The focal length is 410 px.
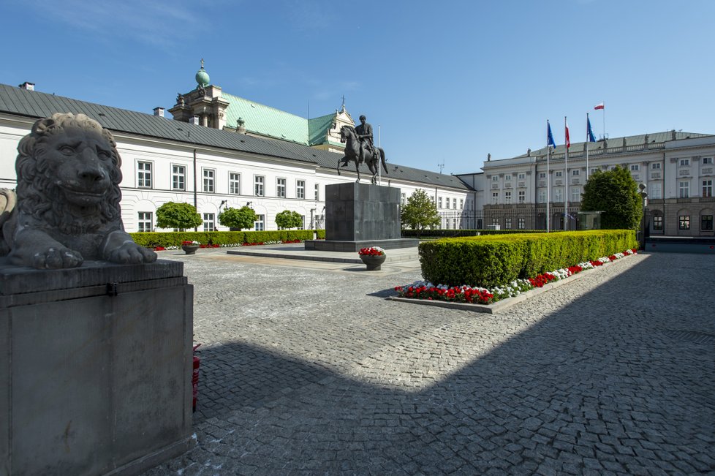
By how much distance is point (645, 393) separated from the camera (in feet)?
14.6

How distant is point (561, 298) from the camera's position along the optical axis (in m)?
10.1

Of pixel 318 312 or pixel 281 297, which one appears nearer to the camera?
pixel 318 312

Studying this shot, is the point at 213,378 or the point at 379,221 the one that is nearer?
the point at 213,378

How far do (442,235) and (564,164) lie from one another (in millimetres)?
41471

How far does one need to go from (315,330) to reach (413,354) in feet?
6.64

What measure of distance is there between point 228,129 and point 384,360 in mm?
65730

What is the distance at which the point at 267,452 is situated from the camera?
331 cm

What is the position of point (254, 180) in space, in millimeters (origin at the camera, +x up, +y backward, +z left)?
(6429, -45750, 11581)

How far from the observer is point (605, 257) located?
2000 cm

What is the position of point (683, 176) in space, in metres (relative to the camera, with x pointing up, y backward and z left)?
(9.80, -64.75, -51.97)

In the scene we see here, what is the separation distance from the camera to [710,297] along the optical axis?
407 inches

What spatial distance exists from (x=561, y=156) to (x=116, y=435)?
8597 centimetres

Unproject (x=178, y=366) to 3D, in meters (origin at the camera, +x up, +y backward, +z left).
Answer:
(-1.04, -3.27, 1.45)

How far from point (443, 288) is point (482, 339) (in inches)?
121

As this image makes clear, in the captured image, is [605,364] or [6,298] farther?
[605,364]

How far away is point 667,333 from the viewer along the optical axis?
6895 mm

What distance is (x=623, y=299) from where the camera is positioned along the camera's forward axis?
1006 cm

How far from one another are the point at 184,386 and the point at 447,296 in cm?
687

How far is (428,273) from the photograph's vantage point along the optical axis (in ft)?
33.8

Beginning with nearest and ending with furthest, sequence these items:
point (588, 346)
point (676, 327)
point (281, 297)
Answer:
point (588, 346)
point (676, 327)
point (281, 297)

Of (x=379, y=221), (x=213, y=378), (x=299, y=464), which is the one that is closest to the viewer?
(x=299, y=464)

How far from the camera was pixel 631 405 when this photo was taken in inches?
163
